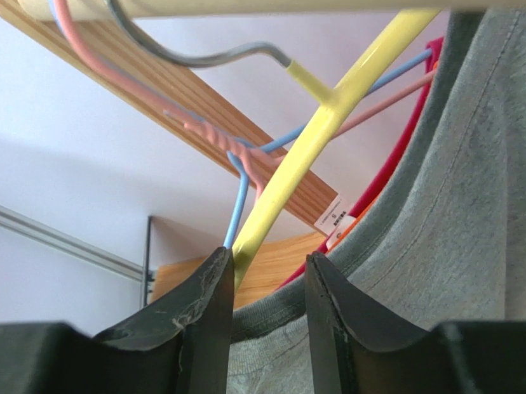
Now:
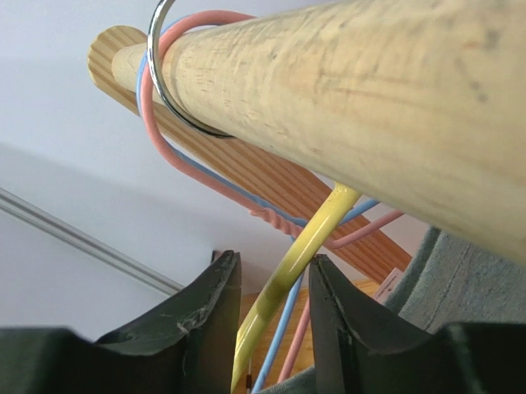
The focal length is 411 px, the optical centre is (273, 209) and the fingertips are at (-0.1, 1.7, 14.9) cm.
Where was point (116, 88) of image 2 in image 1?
[24, 18]
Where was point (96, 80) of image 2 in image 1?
out of view
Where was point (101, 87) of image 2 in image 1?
[5, 17]
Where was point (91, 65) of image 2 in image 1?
out of view
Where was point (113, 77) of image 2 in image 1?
[18, 4]
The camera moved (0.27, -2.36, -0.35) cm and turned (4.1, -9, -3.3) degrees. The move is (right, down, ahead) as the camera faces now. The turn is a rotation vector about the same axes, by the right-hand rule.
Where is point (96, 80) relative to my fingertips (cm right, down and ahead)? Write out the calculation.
In image 1: out of view, so can't triangulate
Depth by eye ≈ 26.9 cm
Right of the camera ≈ -11.7 cm
Down from the camera ≈ -8.6 cm
Offset = (right, down, depth) - fingertips = (-11.7, -8.6, 26.9) - (-0.1, 1.7, 14.9) = (-11.6, -10.3, 12.0) cm
Between the fingers? no
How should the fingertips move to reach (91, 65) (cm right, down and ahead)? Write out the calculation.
In image 1: out of view, so can't triangulate
Depth by eye ≈ 26.6 cm
Right of the camera ≈ -11.9 cm
Down from the camera ≈ -9.5 cm
Offset = (right, down, depth) - fingertips = (-11.9, -9.5, 26.6) - (-0.1, 1.7, 14.9) = (-11.8, -11.2, 11.7) cm
Between the fingers? no
